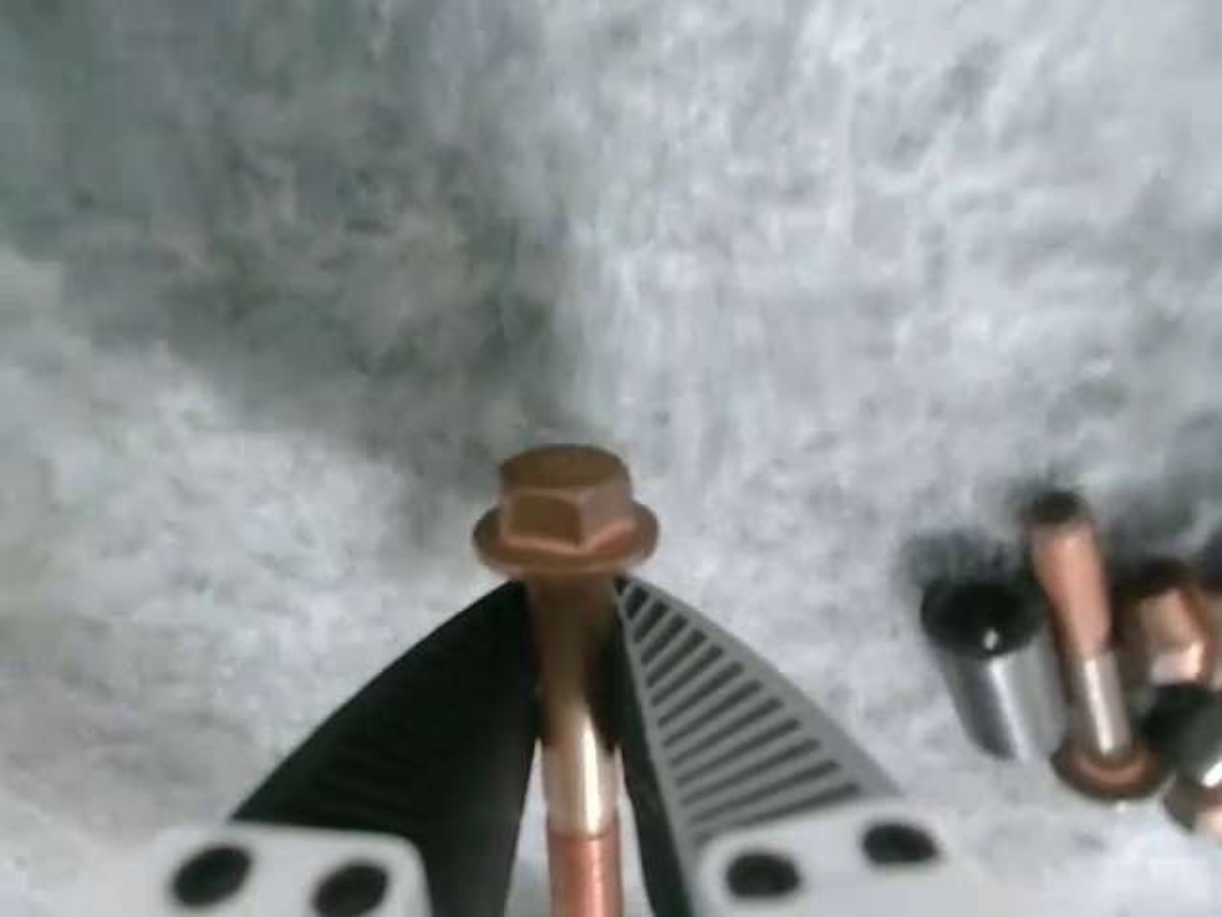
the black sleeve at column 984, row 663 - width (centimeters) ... 1.7
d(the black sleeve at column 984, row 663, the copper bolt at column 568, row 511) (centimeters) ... 7.0
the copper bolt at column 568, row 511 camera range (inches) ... 3.9
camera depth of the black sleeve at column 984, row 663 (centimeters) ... 12.7
